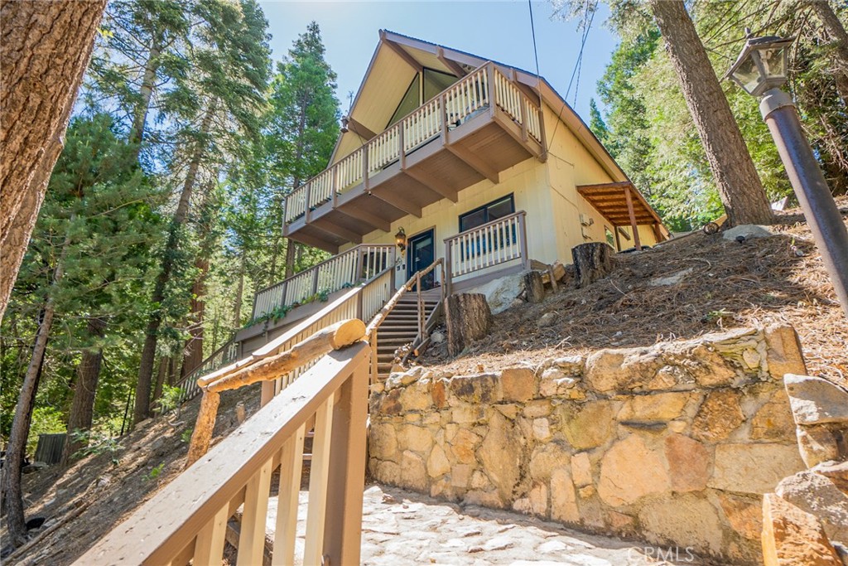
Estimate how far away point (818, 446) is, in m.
1.85
